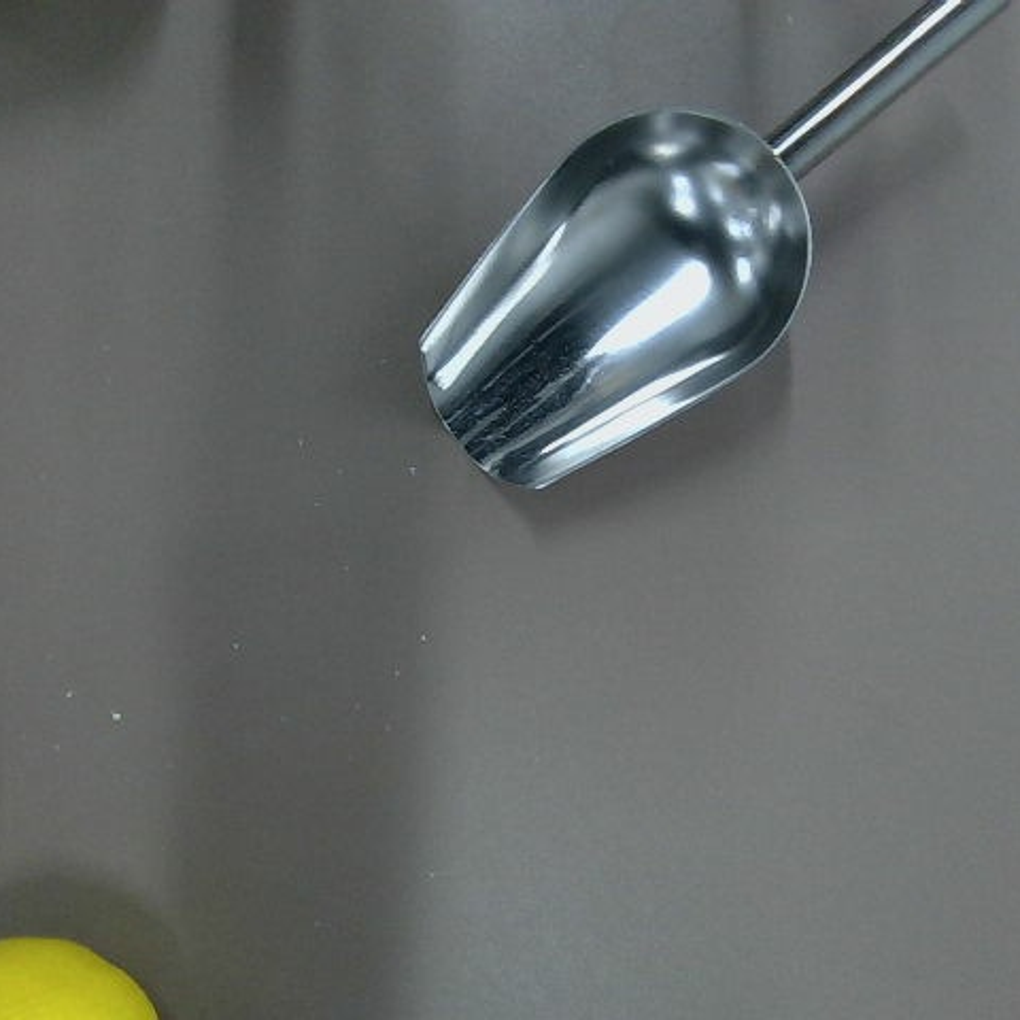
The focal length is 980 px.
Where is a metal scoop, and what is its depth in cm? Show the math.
Position in the image: (651, 266)
Edges: (630, 120), (803, 293)
Apparent size = sqrt((803 - 630)**2 + (293 - 120)**2) = 245 px
Real size ~ 8.4 cm
Distance = focal length * real size / apparent size = 980 * 8.4 / 245 = 33.6 cm
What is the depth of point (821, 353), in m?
0.375
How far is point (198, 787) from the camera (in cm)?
36.9
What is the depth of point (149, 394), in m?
0.375
